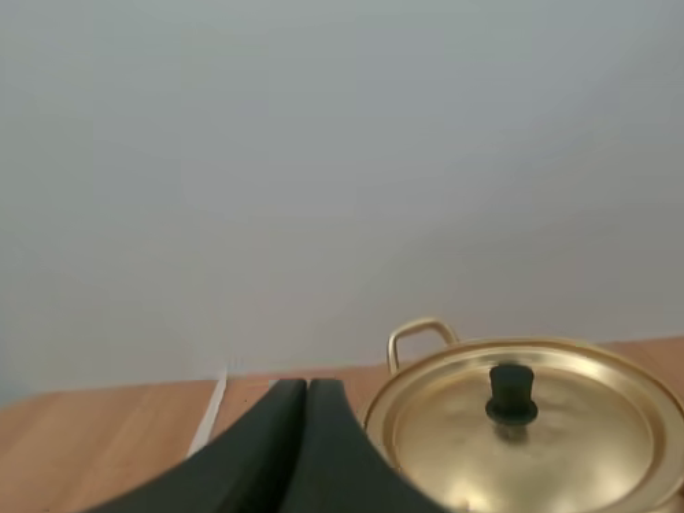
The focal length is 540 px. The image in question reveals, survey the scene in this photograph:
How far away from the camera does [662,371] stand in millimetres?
436

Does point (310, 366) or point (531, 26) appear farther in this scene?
point (310, 366)

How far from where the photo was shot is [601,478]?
239 millimetres

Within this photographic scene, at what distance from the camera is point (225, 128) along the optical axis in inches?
17.32

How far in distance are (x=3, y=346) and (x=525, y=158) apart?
0.510 meters

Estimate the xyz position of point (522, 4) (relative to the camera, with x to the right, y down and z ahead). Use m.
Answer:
(0.137, -0.190, 0.399)

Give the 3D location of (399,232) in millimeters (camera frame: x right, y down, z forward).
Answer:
(50, -21, 465)

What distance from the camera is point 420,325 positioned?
0.378 m

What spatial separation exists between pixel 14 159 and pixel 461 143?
372 millimetres

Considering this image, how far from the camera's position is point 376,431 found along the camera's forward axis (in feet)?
0.978

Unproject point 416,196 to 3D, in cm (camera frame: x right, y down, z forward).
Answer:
(6.3, -5.0, 45.3)

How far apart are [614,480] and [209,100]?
378 millimetres

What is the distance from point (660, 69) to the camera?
41.1 centimetres

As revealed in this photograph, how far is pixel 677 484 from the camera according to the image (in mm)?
220

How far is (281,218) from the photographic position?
1.523 ft

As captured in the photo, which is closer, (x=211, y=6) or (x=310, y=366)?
(x=211, y=6)

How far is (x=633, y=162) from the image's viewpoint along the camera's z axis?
17.18 inches

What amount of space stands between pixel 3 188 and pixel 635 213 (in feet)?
1.781

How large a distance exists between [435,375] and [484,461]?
3.50 inches

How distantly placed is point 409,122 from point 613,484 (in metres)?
0.298
